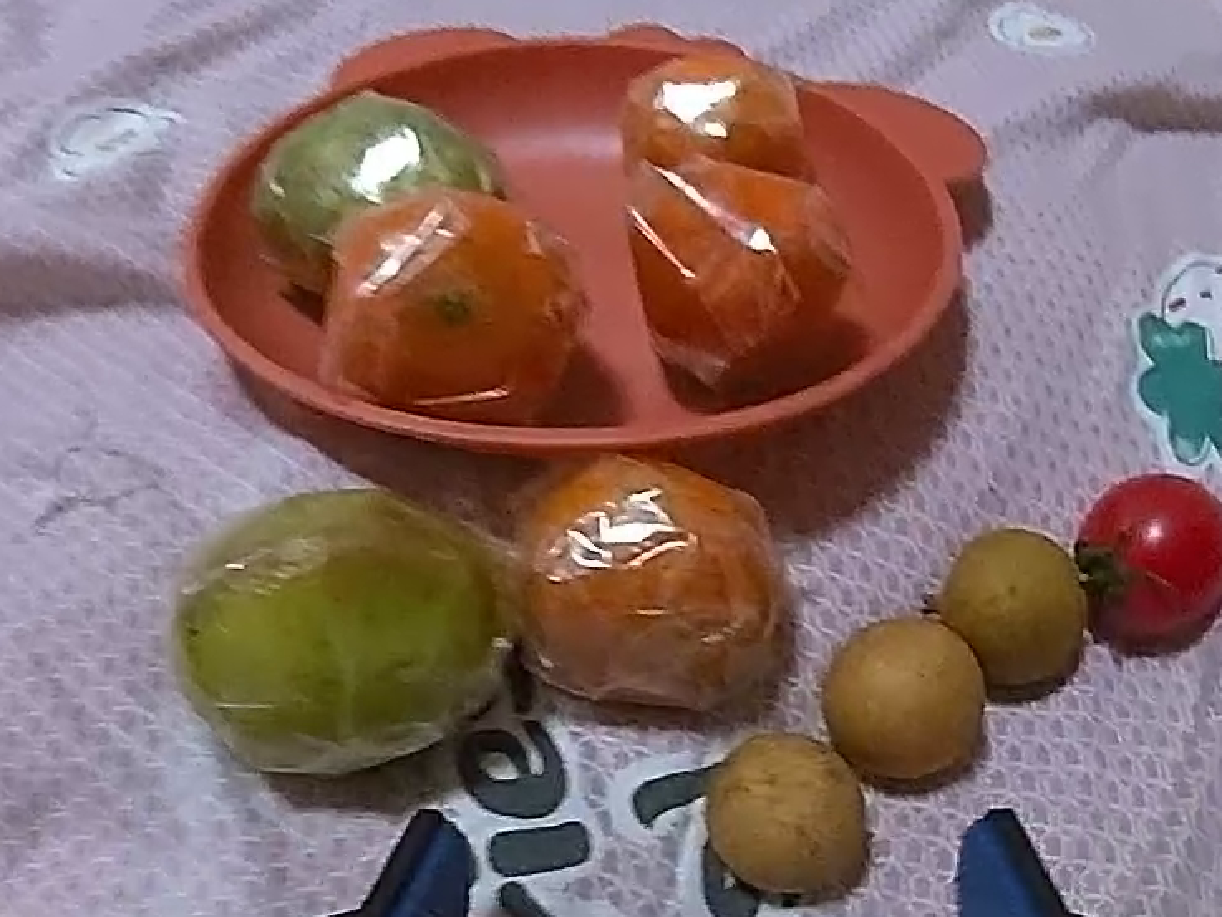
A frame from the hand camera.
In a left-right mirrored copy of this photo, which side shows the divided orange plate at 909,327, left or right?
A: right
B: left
B
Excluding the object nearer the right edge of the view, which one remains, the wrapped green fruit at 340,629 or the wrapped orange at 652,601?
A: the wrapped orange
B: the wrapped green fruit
B
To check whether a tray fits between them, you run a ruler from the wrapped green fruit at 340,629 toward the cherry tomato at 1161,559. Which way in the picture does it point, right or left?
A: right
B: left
A
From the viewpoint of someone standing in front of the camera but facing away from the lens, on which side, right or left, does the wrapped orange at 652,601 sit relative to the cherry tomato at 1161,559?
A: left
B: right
A
